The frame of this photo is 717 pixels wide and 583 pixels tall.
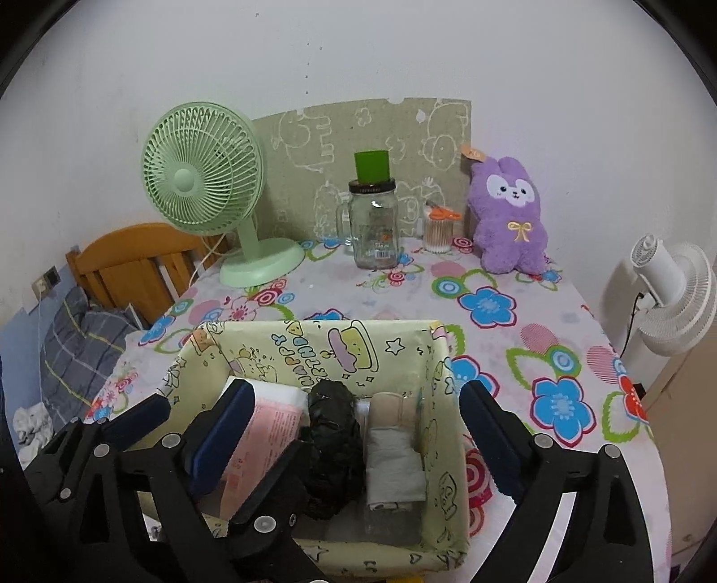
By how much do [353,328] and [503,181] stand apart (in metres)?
0.389

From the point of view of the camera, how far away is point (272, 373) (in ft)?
0.730

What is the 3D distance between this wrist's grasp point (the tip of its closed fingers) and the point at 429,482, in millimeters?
75

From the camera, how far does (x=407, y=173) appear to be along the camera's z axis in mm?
480

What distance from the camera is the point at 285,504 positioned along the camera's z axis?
73 mm

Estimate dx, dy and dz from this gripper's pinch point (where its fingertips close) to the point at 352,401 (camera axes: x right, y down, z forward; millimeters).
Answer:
(-4, 37, 78)

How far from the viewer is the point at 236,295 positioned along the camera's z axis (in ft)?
1.412

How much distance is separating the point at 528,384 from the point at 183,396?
314 millimetres

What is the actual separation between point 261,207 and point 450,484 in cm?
60.5

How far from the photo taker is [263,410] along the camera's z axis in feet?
0.577

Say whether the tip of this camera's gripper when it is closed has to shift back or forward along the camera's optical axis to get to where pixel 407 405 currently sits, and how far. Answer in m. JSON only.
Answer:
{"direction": "forward", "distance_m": 0.061}

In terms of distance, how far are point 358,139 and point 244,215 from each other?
0.260 meters

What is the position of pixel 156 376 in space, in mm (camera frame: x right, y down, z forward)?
(-272, 94, 295)

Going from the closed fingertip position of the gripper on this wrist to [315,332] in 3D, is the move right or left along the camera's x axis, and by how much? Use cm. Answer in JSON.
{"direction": "left", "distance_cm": 3.1}

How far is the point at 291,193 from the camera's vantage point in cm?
53.4

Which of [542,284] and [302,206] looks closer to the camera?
[542,284]

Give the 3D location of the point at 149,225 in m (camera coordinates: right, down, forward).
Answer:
(-0.571, -0.224, 0.579)

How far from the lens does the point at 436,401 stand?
0.487ft

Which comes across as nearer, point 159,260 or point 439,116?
point 439,116

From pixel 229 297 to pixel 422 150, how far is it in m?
0.437

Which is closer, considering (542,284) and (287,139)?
(542,284)

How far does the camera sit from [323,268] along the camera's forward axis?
47.3 centimetres

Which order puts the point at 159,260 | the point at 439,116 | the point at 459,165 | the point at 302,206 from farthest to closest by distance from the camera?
1. the point at 159,260
2. the point at 302,206
3. the point at 459,165
4. the point at 439,116

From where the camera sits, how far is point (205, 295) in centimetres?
44.8

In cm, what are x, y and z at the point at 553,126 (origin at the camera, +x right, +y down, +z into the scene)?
(38.9, -35.7, 35.1)

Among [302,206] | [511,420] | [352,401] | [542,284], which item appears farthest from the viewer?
[302,206]

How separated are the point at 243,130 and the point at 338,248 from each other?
0.298 metres
